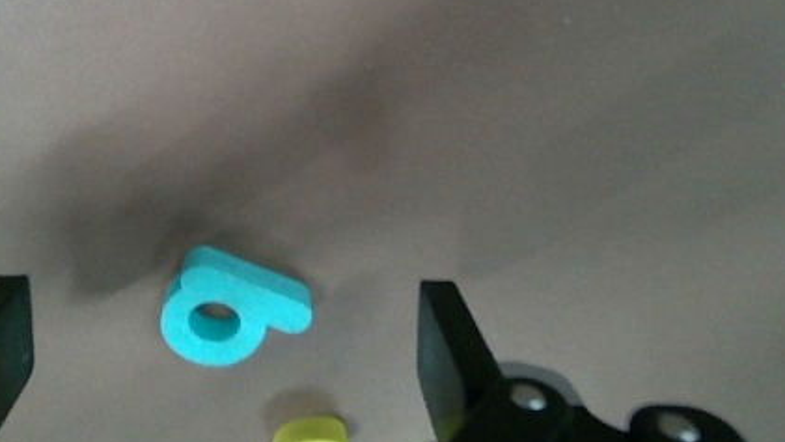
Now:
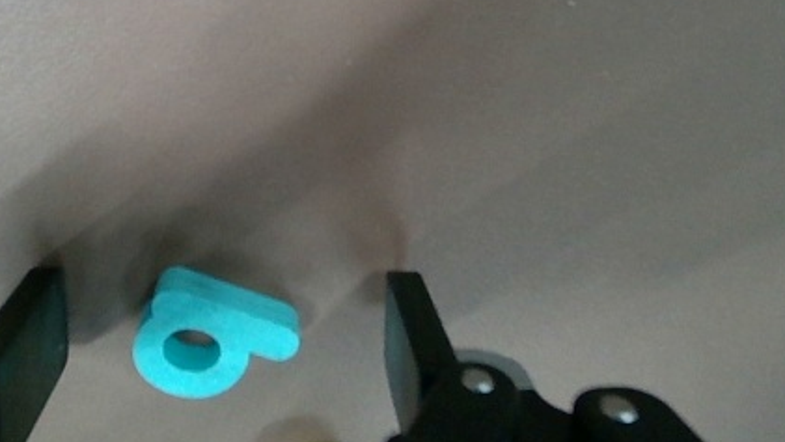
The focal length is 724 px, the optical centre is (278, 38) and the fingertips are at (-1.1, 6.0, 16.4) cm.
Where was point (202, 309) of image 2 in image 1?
[226, 284]
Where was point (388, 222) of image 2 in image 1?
[395, 210]
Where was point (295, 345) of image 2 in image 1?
[308, 320]
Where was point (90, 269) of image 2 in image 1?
[109, 246]
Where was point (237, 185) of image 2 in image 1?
[252, 169]
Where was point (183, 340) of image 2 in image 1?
[206, 312]
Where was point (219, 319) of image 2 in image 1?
[240, 294]
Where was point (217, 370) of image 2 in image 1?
[236, 340]
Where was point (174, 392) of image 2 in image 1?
[196, 360]
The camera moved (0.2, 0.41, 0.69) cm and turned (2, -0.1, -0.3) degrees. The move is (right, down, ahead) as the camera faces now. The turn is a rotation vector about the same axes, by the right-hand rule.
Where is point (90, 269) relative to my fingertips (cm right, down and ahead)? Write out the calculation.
In image 1: (109, 246)
Lens distortion: small
With the camera's turn undone = (109, 246) rotated by (-2, 0.1, 0.3) degrees = (107, 273)
Shift in x = 107 - 90 = 17 px
Pixels from centre = 107 - 278 = -171 px
Depth = (focal length * move right - pixels from centre * move ahead) / shift = (724 * 0.2 - (-171) * 0.69) / 17 = (144.8 - (-117.99)) / 17 = 262.79 / 17 = 15.5 cm
Right of the camera = (x - centre x) * depth / focal length = (90 - 278) * 15.5 / 724 = -4.0 cm
Down from the camera = (y - centre y) * depth / focal length = (269 - 38) * 15.5 / 724 = 4.9 cm
Offset = (right, down, depth) - fingertips = (-4.0, 4.9, 15.5) - (-1.1, 6.0, 16.4) = (-2.9, -1.1, -0.9) cm
If I closed now, would that point be between the fingertips? maybe
